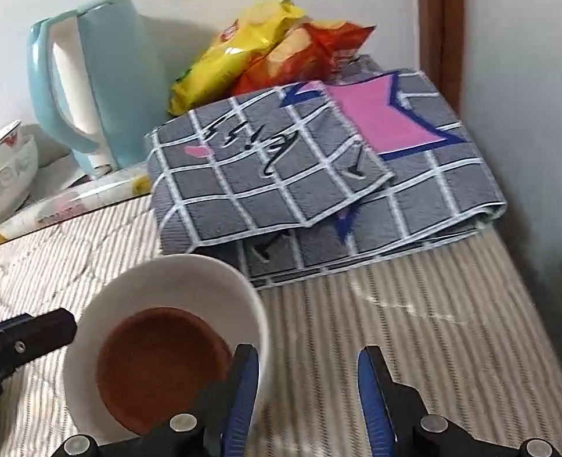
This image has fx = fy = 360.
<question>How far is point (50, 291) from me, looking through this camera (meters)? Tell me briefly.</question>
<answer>By my estimate, point (50, 291) is 0.295 m from the camera.</answer>
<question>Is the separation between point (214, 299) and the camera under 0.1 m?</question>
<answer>No</answer>
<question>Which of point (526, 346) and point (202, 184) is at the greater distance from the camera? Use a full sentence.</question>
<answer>Between point (526, 346) and point (202, 184), the more distant from the lens is point (202, 184).</answer>
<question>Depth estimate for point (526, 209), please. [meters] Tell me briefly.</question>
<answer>The camera is separated from point (526, 209) by 0.358 m.</answer>
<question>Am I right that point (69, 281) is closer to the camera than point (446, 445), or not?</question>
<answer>No</answer>
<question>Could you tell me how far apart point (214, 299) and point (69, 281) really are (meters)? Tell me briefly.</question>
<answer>As the crow flies, point (214, 299) to point (69, 281) is 0.192 m.</answer>
